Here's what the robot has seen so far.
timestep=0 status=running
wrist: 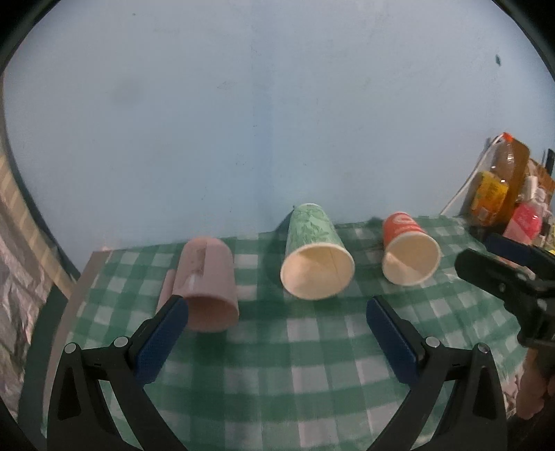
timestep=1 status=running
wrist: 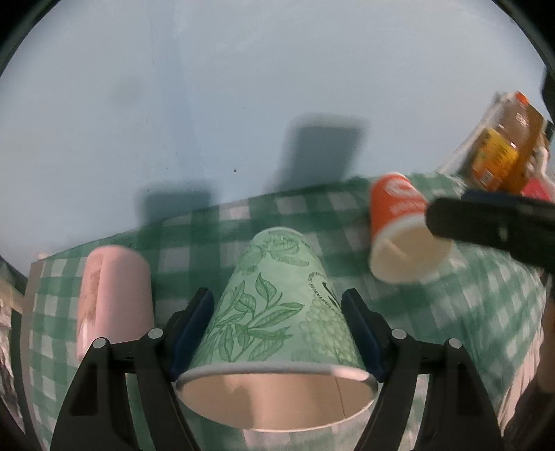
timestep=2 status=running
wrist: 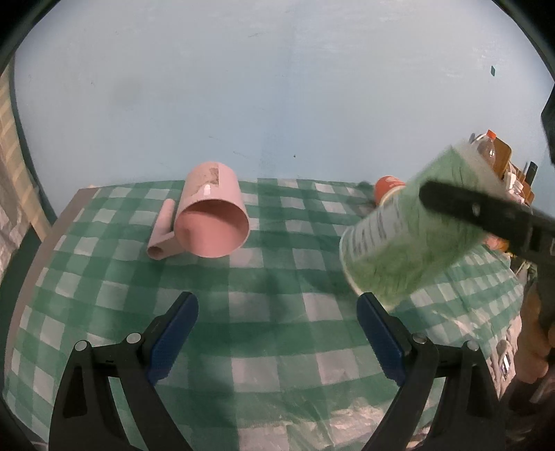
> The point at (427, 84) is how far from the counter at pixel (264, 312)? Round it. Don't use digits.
Forty-eight centimetres
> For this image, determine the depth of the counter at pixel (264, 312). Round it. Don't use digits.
Eighteen centimetres
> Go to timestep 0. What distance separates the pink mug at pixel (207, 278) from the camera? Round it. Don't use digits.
Eighteen centimetres
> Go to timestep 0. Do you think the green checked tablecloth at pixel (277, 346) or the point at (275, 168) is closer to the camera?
The green checked tablecloth at pixel (277, 346)
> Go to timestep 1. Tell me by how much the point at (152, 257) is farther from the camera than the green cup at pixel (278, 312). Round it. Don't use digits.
Thirteen centimetres
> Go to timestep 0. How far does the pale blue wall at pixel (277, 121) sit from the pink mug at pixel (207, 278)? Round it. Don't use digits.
Twenty-one centimetres
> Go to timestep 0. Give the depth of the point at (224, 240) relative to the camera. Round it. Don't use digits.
Thirty-three centimetres
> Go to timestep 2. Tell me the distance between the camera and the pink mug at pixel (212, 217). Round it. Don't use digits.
Twenty-five centimetres
